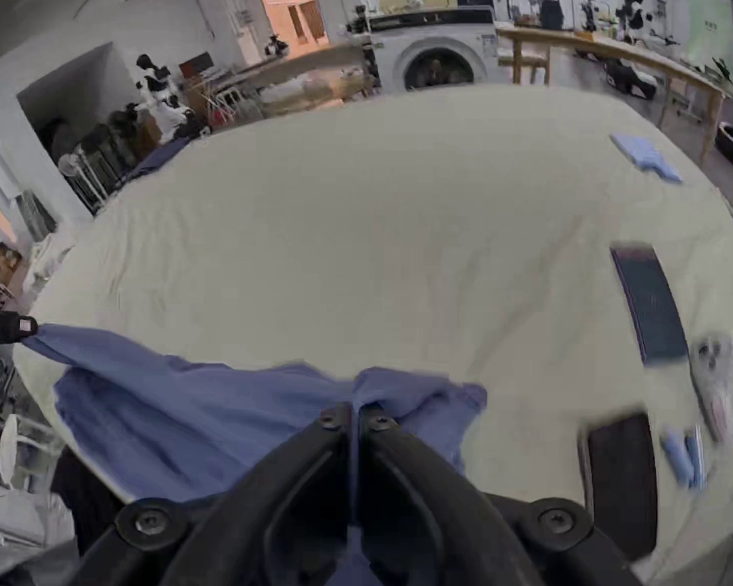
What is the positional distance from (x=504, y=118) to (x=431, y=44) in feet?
2.790

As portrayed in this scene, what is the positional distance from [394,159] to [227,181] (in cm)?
41.7

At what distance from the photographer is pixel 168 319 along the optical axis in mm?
383

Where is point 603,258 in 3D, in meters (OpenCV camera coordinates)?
(0.305, -0.040, 0.286)

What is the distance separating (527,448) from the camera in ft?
0.671

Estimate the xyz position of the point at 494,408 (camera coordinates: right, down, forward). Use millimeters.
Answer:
(118, 106, 234)

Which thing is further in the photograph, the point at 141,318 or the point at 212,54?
the point at 212,54

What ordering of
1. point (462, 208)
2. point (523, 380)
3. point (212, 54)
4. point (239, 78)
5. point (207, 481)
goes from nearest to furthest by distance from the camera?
point (207, 481), point (523, 380), point (462, 208), point (239, 78), point (212, 54)

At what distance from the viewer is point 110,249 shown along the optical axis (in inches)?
22.83

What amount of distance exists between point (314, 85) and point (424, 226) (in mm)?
1941

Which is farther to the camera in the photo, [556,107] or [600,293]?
[556,107]

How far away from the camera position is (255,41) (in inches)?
165.18

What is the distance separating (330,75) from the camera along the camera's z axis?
1.677 meters

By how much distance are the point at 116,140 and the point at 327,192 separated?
207.53 inches

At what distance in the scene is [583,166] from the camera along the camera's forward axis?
1.291 feet

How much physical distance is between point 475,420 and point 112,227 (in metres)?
1.064

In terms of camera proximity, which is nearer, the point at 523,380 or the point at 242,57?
the point at 523,380

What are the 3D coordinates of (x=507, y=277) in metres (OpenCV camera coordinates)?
(0.164, -0.016, 0.308)

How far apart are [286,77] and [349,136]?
1.230m

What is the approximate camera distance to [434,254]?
35.3cm

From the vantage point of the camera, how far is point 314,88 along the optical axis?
164.8cm

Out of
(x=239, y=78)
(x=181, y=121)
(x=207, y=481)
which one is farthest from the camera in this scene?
(x=181, y=121)

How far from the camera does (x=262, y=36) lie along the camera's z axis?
13.706 feet
